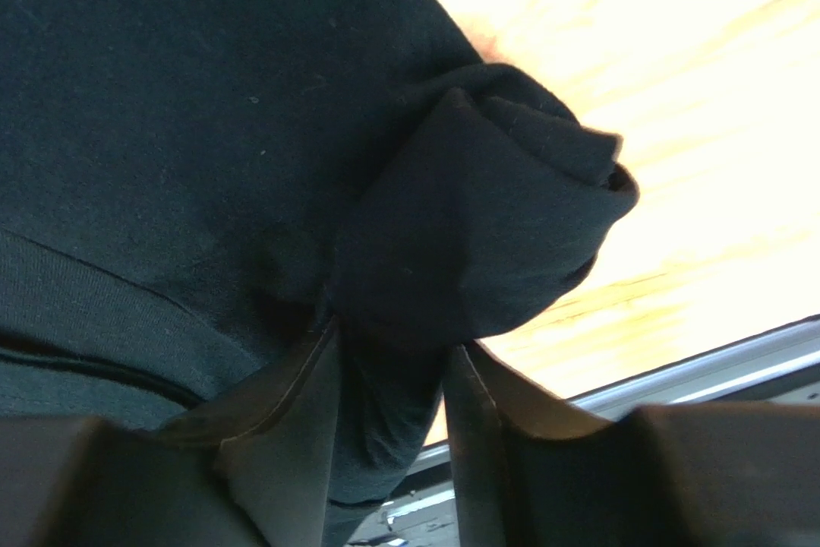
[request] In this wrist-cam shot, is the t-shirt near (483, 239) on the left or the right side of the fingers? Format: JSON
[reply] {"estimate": "right"}
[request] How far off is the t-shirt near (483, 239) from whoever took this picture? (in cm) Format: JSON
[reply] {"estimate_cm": 12.0}
